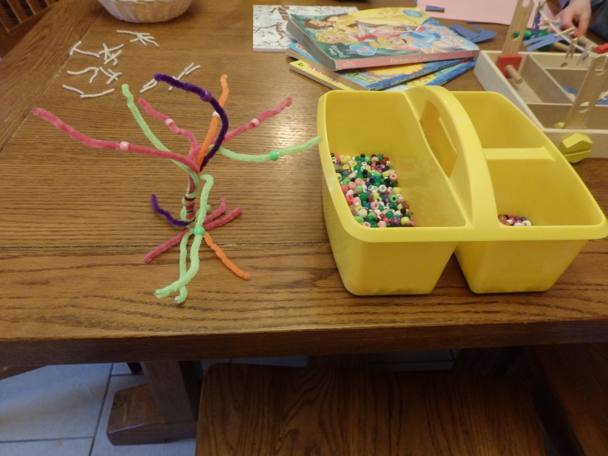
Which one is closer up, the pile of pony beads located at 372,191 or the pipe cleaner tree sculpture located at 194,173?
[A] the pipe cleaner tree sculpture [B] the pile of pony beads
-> A
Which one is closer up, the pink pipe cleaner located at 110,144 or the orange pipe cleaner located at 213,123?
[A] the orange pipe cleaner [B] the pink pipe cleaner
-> B
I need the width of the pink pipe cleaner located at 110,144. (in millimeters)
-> 5 mm.
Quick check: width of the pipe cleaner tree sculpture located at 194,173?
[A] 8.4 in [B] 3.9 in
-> A
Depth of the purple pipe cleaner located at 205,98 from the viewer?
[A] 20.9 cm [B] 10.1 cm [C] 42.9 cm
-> C
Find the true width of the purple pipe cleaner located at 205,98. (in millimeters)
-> 5 mm.
